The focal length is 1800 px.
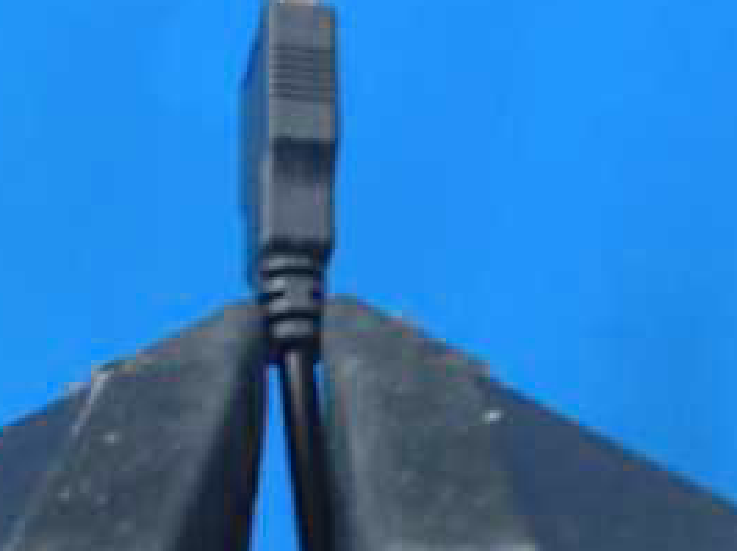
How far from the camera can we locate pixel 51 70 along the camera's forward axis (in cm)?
26.4

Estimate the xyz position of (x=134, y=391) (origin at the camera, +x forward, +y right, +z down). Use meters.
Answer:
(0.116, -0.015, 0.008)

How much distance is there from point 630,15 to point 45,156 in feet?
0.299

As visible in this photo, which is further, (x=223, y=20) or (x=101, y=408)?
(x=223, y=20)

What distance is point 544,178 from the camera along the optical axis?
260 millimetres

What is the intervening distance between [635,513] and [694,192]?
0.169 metres

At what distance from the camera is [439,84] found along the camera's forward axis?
0.267 metres

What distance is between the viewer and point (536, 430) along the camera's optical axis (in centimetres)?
11.2

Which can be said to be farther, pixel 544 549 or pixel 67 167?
pixel 67 167

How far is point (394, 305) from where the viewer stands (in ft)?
0.812

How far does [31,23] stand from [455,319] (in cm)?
7.9

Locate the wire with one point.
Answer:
(292, 139)

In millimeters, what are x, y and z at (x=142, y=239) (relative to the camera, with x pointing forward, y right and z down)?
(250, -31, -5)

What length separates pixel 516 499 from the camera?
0.095 metres

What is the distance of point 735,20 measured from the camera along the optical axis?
277 mm

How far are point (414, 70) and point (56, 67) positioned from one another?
53 mm

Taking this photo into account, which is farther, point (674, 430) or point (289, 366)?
point (674, 430)

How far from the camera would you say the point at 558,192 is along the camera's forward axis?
0.259 meters
